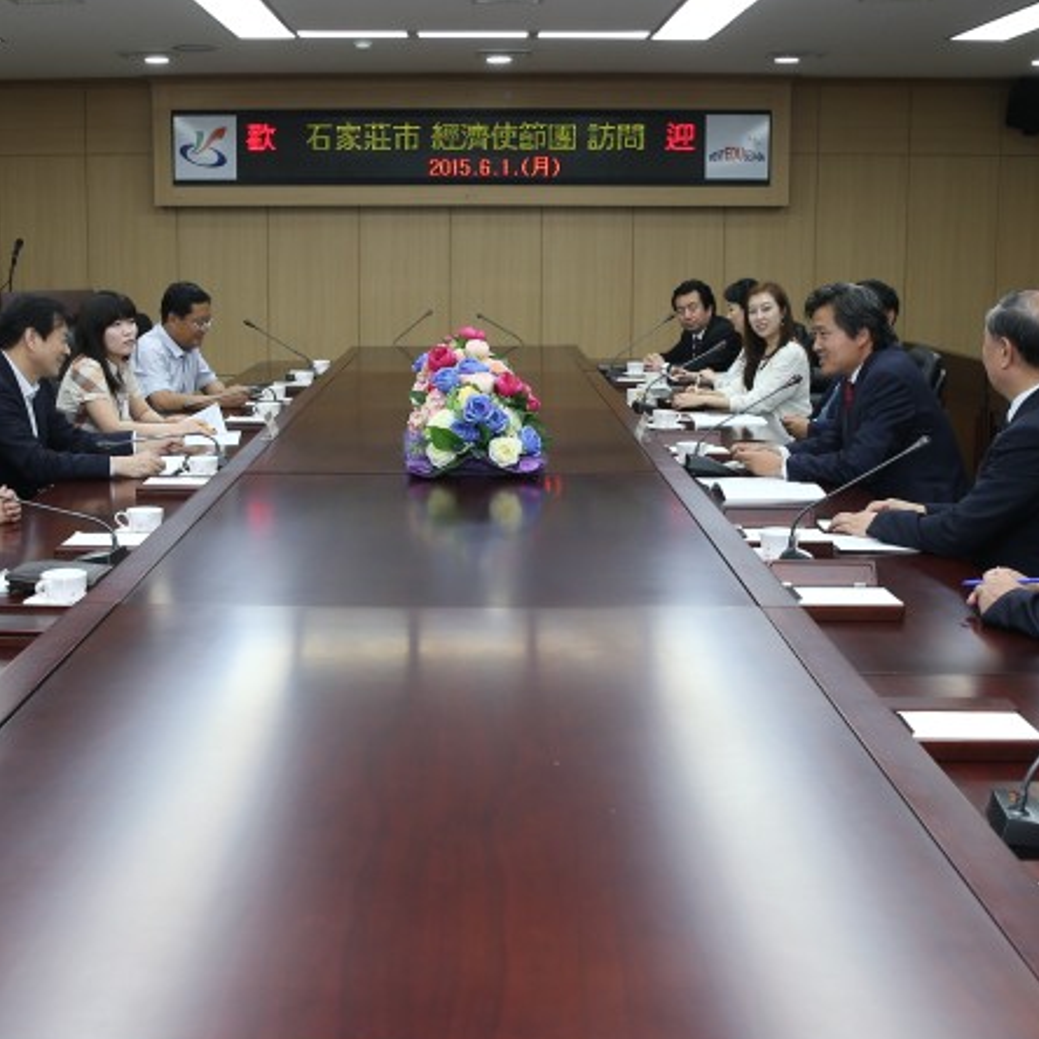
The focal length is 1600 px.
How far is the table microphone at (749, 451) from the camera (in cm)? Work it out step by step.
Edges: (674, 401), (808, 401)
Real size across the view ≈ 36.1 cm
Size in pixels = 808 - 674 = 134 px
Depth = focal length * real size / size in pixels = 1600 * 36.1 / 134 = 431.0 cm
